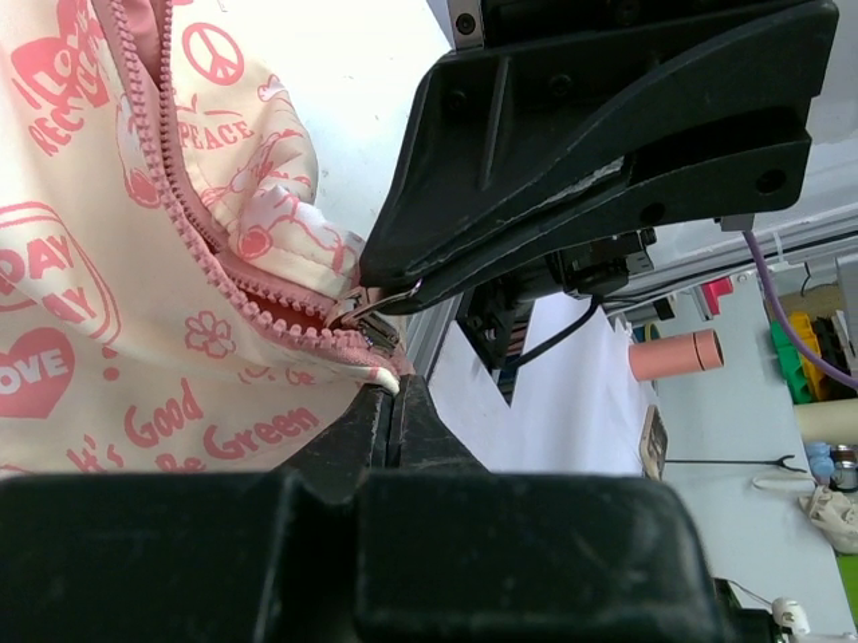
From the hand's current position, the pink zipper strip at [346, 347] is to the left.
